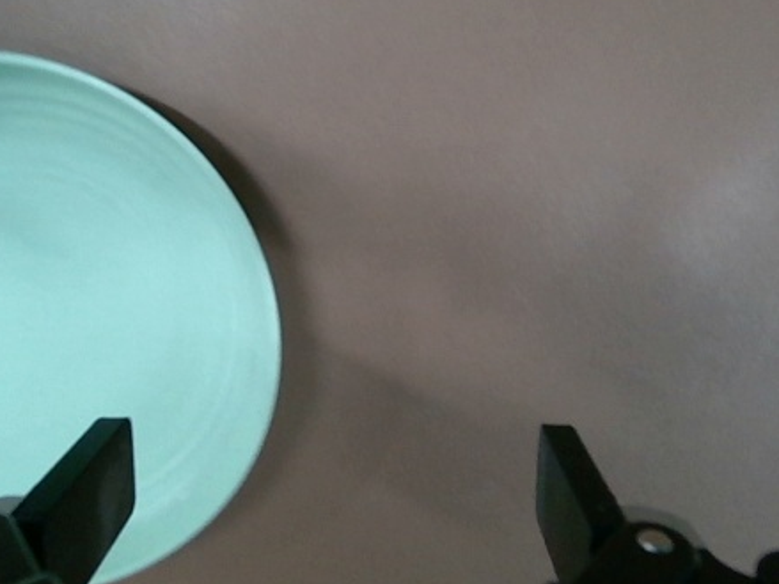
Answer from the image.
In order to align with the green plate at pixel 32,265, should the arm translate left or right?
left
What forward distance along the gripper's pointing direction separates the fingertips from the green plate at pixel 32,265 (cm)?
9.9cm
